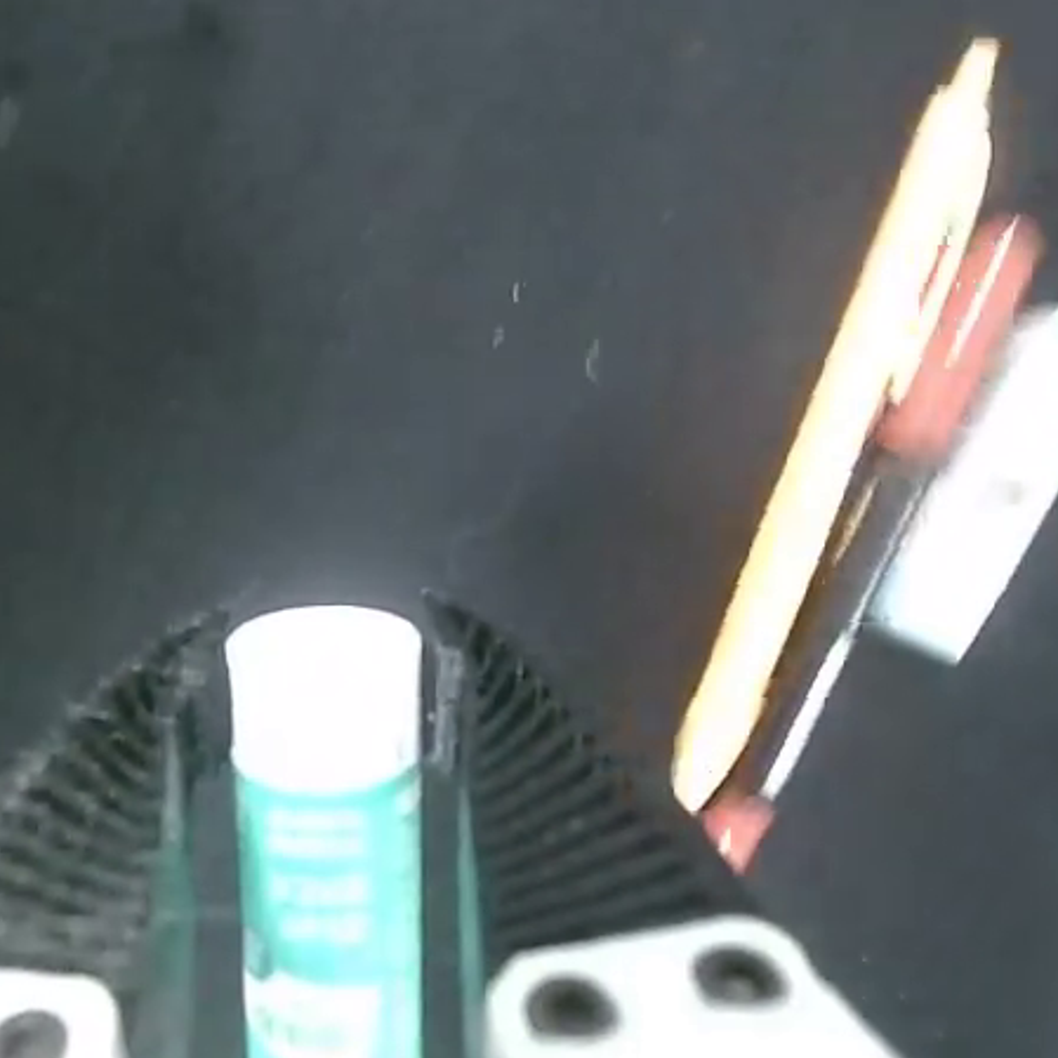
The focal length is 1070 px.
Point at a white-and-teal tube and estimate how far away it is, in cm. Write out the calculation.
Pixel: (328, 889)
Opposite edges: (239, 840), (420, 840)
Size in the image = 420 - 239 = 181 px
Actual size ≈ 2.1 cm
Distance = focal length * actual size / size in the image = 1070 * 2.1 / 181 = 12.4 cm
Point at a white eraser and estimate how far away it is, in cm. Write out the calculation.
Pixel: (1000, 512)
Opposite edges: (952, 454), (1051, 508)
Size in the image = sqrt((1051 - 952)^2 + (508 - 454)^2) = 113 px
Actual size ≈ 2.1 cm
Distance = focal length * actual size / size in the image = 1070 * 2.1 / 113 = 19.9 cm
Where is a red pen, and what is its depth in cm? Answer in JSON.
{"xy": [950, 368], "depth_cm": 18.8}
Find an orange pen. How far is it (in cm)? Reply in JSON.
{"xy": [847, 415], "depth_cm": 18.8}
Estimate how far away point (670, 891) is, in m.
0.087
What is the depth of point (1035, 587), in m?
0.200
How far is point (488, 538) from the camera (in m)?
0.190
